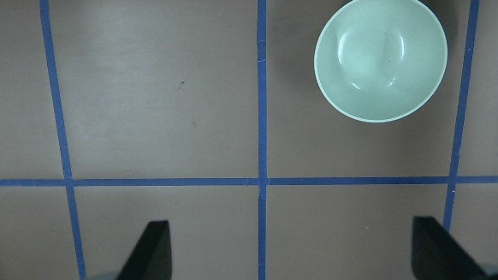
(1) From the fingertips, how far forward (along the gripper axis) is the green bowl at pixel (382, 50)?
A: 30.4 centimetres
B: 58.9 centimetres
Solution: A
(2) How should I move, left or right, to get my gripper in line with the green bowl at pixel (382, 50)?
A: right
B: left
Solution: A
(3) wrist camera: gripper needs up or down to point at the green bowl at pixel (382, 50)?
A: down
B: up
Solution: B
